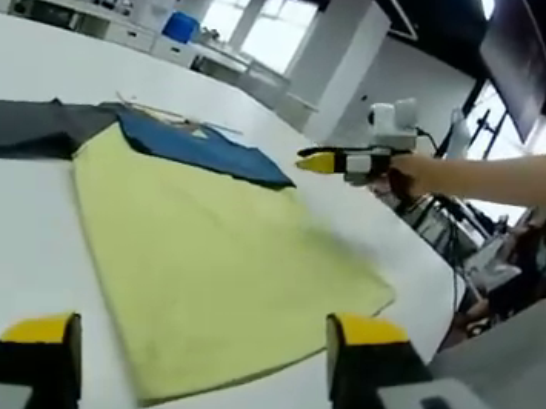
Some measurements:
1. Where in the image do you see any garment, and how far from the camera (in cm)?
(209, 251), 28 cm
